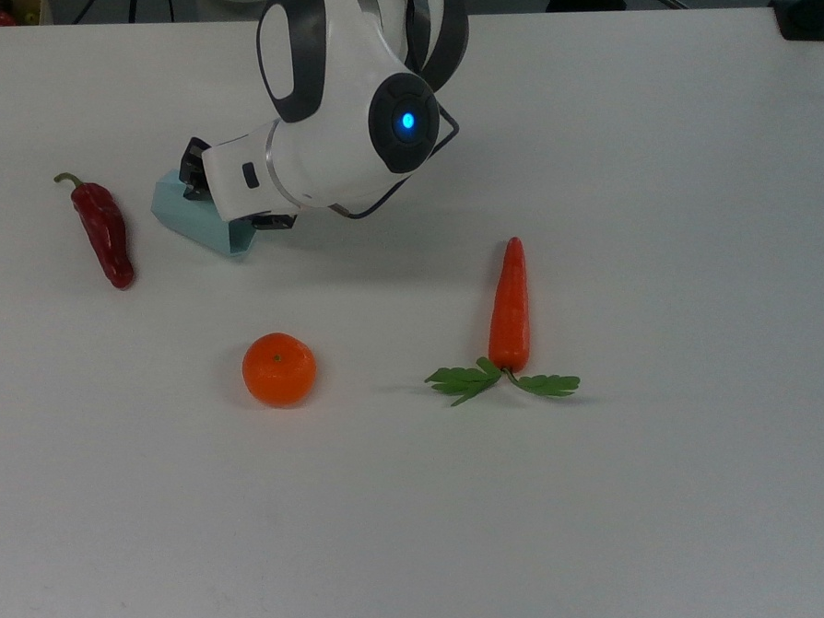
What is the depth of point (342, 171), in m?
0.63
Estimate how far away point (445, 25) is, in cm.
66.8
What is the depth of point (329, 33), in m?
0.61
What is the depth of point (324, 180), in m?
0.65
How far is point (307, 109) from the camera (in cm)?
63.6
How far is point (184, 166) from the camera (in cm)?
81.4
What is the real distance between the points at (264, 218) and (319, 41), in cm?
28.0
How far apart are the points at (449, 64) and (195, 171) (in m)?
0.29
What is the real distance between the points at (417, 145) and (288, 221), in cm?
26.0
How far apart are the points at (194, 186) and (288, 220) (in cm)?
10.5
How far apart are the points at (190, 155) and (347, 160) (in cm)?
23.4
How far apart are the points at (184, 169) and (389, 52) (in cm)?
28.2
